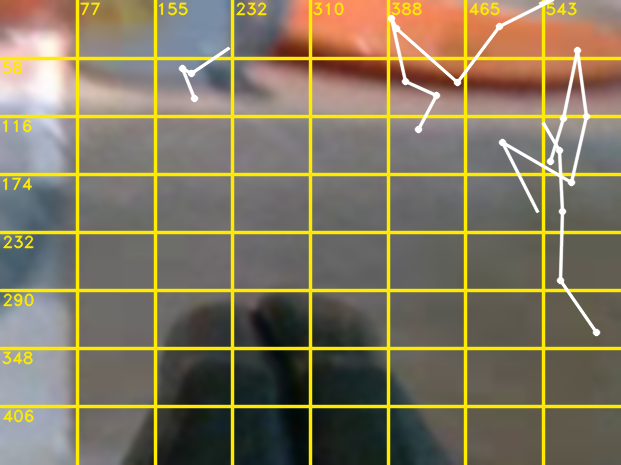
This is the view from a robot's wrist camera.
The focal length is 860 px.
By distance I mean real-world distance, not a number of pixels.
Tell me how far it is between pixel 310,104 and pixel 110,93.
It comes to 80 mm.
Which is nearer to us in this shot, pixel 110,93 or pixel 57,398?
Pixel 110,93 is nearer.
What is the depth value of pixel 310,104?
That's 351 mm.
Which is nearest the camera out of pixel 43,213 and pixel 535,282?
Pretty sure it's pixel 43,213.
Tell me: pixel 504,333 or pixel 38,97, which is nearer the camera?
The closer one is pixel 38,97.
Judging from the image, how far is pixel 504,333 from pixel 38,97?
About 229 mm.
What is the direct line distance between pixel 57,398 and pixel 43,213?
Close to 103 mm.
